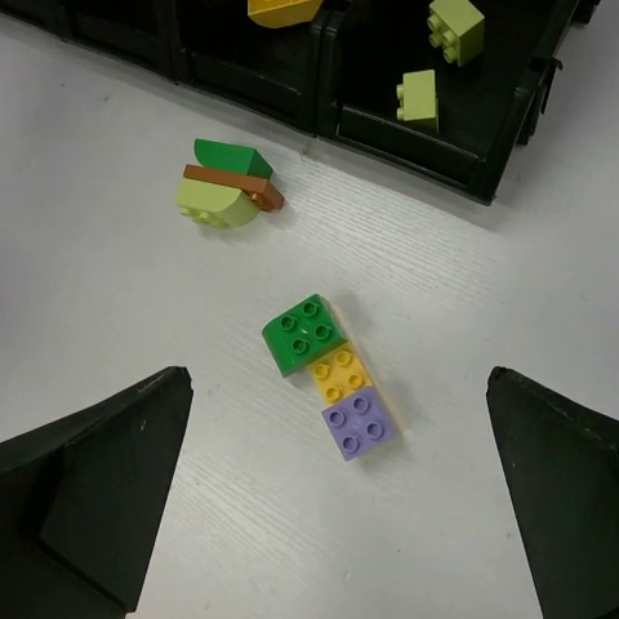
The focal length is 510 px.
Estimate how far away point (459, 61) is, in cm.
32.8
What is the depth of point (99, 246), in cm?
39.0
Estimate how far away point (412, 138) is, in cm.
29.2
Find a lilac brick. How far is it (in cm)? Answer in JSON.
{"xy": [359, 422], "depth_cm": 28.5}
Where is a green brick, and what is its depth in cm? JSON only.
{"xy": [304, 332], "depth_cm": 30.3}
